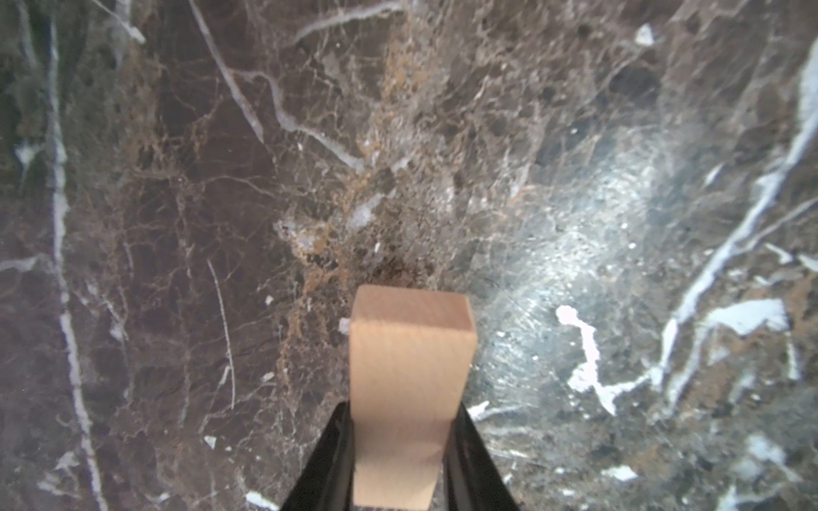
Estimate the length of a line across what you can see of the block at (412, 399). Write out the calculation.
Physical size ≈ 3.0 cm
Edge pixels: (350, 394), (459, 404)
Apparent size = sqrt((459 - 350)^2 + (404 - 394)^2) = 109 px
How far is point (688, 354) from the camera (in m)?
0.096
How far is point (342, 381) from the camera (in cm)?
11.4
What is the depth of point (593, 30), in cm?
7.5
